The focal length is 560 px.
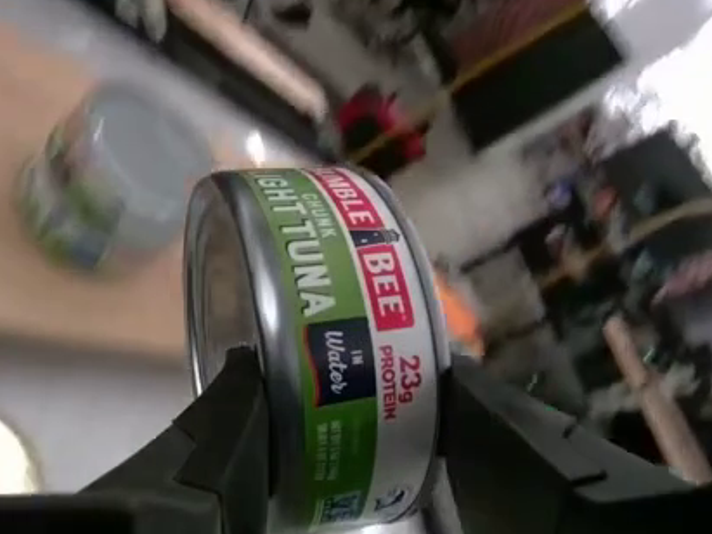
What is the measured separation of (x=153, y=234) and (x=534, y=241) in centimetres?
337.6

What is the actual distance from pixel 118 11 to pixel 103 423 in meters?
0.368

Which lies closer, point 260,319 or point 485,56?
point 260,319

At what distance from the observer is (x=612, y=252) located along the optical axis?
9.084 ft

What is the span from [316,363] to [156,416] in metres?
0.283

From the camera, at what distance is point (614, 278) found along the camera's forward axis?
3.016 metres

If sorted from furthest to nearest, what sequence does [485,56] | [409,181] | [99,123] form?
[485,56], [409,181], [99,123]

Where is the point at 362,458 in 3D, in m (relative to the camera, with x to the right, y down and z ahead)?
(0.001, 0.033, 0.096)

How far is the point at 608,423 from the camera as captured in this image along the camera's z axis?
110.32 inches

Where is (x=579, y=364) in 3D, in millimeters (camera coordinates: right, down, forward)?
(1124, 499, 2922)

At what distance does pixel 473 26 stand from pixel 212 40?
499.9 centimetres

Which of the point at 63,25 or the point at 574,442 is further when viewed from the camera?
the point at 63,25

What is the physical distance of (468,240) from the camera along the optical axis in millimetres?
4402

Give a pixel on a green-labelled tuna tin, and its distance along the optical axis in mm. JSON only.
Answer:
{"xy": [338, 338], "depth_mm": 93}

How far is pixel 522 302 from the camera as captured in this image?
3.343m

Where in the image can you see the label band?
[385, 375]

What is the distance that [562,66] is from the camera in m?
5.211

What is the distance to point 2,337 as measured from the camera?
0.276 meters

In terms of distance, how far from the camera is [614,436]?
109.64 inches
